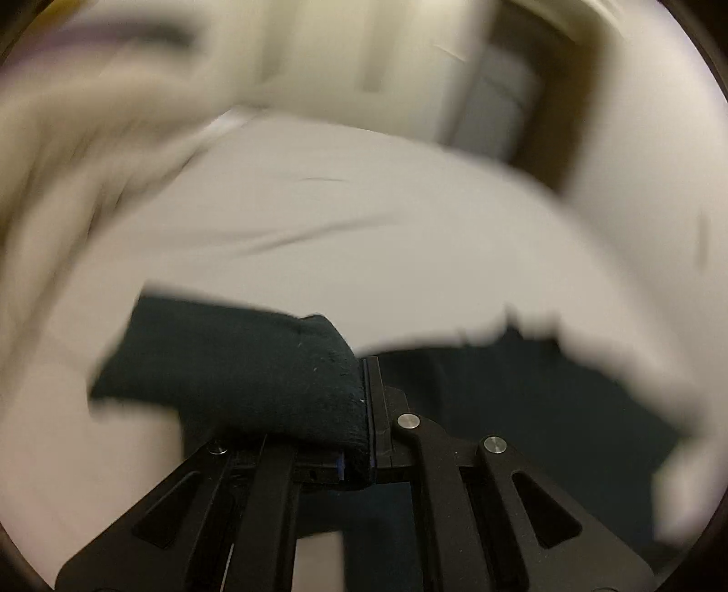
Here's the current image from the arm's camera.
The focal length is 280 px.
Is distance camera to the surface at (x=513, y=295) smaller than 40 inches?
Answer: yes
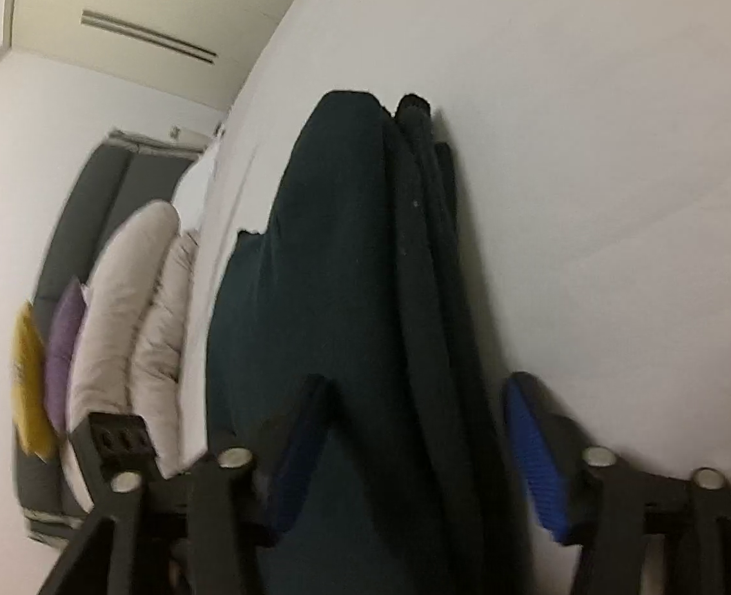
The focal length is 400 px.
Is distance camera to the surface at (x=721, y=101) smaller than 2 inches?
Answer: no
